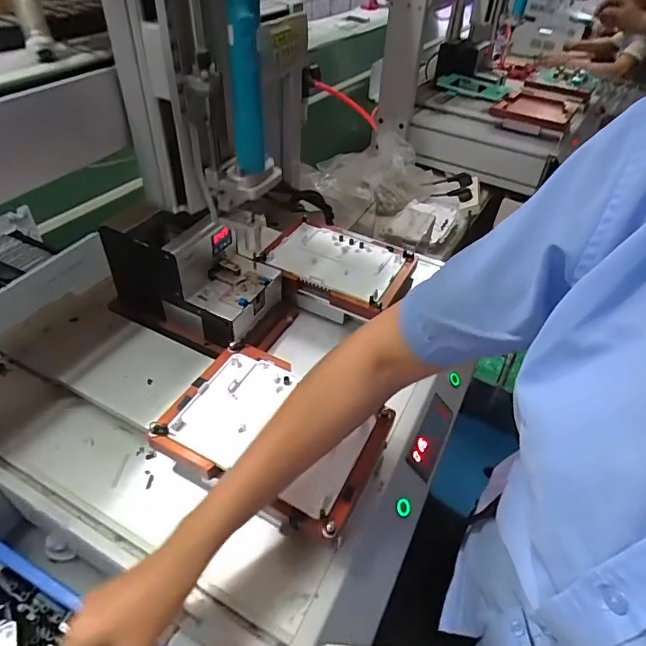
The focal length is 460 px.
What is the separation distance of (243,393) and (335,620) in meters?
0.237

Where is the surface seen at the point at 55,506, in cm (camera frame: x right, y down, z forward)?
(-27.5, 18.9, 48.1)

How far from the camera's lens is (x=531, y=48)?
2154mm

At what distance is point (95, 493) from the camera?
1.632 ft

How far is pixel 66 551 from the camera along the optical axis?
569 millimetres

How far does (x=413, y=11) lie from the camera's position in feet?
3.613

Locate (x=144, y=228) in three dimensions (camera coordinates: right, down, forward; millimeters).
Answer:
(-232, -123, 602)

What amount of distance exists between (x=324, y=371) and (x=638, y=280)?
0.815 ft

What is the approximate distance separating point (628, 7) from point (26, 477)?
153.9 centimetres

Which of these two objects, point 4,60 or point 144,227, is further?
point 144,227

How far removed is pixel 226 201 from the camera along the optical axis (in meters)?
0.517

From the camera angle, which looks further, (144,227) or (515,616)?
(144,227)

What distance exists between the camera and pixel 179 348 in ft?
2.009

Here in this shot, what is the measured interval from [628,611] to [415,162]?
45.20 inches

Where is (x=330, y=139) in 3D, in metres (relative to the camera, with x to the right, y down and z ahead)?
(0.024, -0.586, 1.468)

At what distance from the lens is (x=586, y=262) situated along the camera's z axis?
9.87 inches

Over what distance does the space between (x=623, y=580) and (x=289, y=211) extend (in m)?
0.754

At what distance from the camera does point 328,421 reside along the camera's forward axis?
40.0 cm

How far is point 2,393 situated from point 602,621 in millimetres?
650

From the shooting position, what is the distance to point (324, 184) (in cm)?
91.7

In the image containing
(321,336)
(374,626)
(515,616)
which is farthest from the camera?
(321,336)

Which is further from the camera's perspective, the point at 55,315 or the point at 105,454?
the point at 55,315

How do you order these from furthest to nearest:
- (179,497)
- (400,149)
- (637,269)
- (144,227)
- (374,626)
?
(400,149), (144,227), (179,497), (374,626), (637,269)
